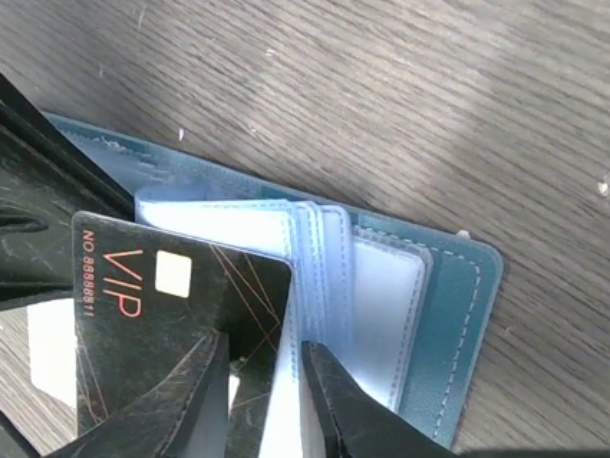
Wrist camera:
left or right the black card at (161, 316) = Left.
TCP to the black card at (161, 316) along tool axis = 1.0 centimetres.
